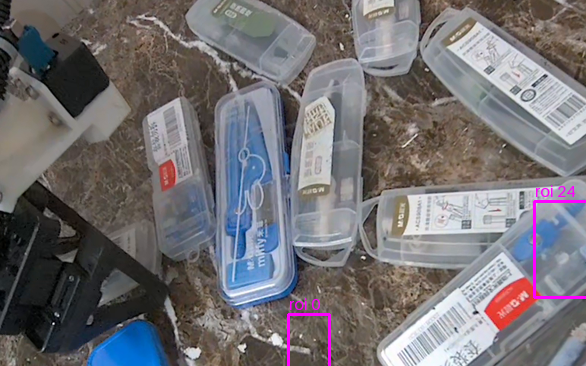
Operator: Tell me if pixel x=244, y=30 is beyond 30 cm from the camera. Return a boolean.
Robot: true
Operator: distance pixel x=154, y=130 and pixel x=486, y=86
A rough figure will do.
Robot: 24 cm
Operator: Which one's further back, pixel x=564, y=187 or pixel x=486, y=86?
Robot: pixel x=486, y=86
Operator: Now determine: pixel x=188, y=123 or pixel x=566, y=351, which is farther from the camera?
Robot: pixel x=188, y=123
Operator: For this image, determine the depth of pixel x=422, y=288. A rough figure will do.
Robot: 28 cm
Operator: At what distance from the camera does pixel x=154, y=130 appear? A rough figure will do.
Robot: 41 cm
